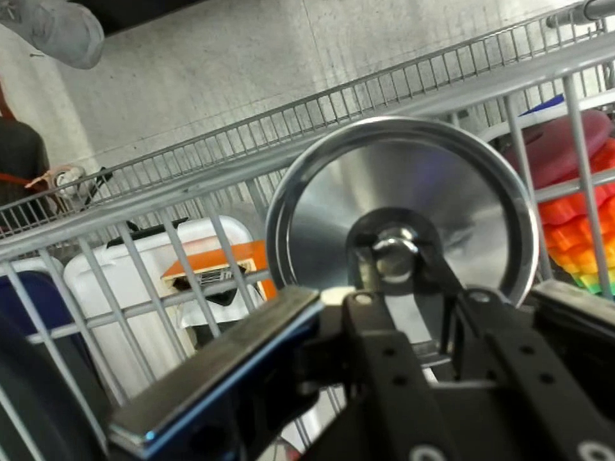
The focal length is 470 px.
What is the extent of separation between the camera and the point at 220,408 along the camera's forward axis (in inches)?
3.51

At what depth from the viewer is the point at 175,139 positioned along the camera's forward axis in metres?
0.956

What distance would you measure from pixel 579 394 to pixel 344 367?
5.7 centimetres

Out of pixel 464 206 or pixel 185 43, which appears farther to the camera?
pixel 185 43

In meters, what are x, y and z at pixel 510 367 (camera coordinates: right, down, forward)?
(0.040, 0.027, 0.091)

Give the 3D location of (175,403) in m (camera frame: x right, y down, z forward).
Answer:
(-0.025, 0.033, 0.089)

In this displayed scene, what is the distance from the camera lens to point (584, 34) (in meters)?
0.746

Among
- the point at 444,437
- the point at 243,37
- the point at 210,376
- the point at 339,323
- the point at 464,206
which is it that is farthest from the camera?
the point at 243,37

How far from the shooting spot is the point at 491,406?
0.291 feet

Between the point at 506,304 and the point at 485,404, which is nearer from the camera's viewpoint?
the point at 485,404

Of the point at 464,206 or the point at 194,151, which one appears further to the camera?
the point at 194,151

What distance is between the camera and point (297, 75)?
881mm

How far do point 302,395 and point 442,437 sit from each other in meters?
0.054

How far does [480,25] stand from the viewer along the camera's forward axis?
2.678 feet

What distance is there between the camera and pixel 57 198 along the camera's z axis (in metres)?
1.004

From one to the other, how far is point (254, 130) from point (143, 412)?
861 mm

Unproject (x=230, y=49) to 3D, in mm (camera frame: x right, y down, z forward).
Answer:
(-143, -340, 887)

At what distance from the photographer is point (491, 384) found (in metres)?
0.092

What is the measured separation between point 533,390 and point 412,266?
2.96 inches

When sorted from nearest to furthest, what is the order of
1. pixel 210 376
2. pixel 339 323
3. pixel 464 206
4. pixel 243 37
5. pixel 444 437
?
1. pixel 444 437
2. pixel 210 376
3. pixel 339 323
4. pixel 464 206
5. pixel 243 37

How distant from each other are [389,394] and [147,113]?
96.4cm

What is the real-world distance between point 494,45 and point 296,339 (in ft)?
2.672

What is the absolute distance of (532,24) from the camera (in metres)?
0.767
